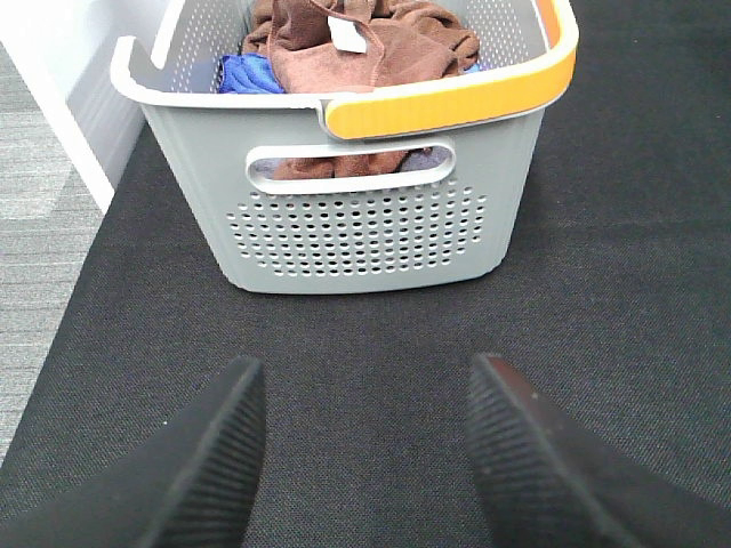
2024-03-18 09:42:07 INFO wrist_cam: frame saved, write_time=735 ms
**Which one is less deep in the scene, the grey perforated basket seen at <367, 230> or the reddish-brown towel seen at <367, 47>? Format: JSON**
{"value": "grey perforated basket"}

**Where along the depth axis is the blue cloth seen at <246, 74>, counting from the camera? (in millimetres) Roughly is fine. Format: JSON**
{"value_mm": 500}

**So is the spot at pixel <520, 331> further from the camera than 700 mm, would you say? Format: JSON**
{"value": false}

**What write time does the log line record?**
The log line records a write time of 735 ms.

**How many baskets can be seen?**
There is one basket.

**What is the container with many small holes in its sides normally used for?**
It is normally used for holding and carrying laundry or other household items.

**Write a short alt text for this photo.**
A plastic basket of brown and blue fabric sits on a black surface in front of two blurry dark gripper fingers.

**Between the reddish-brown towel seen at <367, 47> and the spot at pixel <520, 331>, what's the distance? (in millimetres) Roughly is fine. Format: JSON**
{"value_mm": 260}

